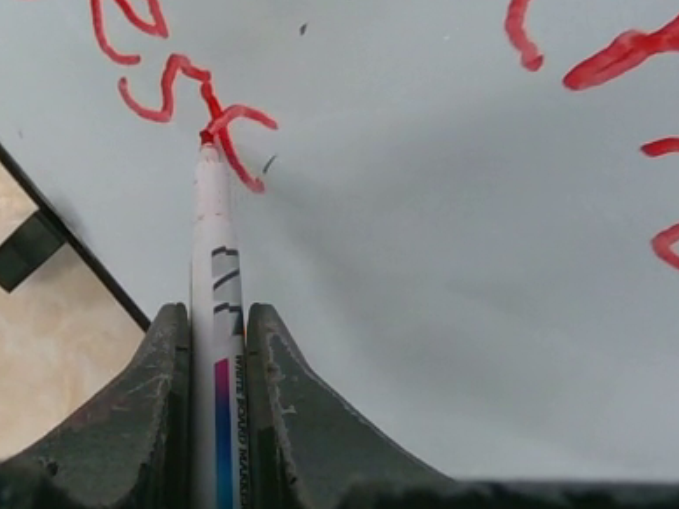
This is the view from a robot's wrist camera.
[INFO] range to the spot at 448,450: 202 mm.
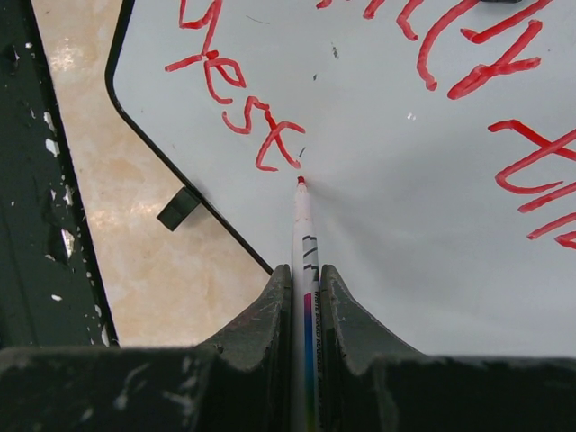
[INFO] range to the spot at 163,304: 263 mm.
